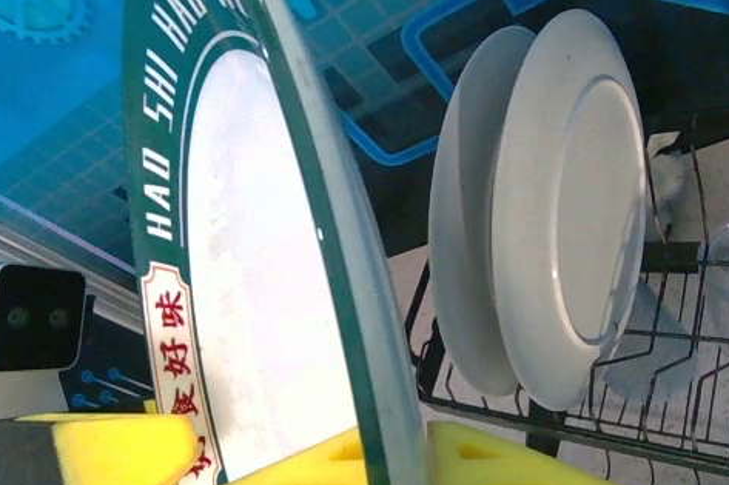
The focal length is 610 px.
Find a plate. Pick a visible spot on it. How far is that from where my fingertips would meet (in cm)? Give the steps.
Where the fingertips would meet: pixel (413, 451), depth ≈ 9.3 cm
Plate: pixel (567, 205), depth ≈ 27.0 cm
Forward = object depth - fingertip depth = 27.0 - 9.3 = 17.7 cm
Right of the fingertips ≈ 7.2 cm
Down from the fingertips ≈ -4.5 cm
Total distance = √(forward² + right² + down²) = √(17.7² + 7.2² + (-4.5)²) = 19.6 cm
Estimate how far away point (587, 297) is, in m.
0.297
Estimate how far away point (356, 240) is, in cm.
6.0
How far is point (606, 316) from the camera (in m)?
0.320
